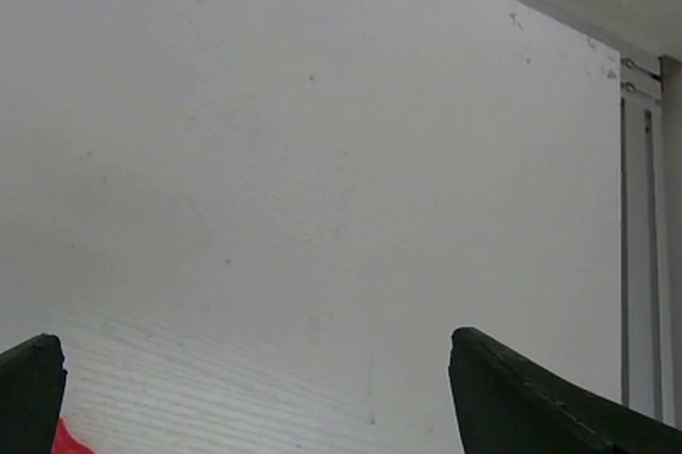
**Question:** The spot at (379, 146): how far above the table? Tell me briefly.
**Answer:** Its height is 0.0 centimeters.

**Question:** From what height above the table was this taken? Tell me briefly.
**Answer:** The camera is at 35.2 centimeters.

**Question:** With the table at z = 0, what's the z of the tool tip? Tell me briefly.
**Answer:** The tips are 21.3 centimeters up.

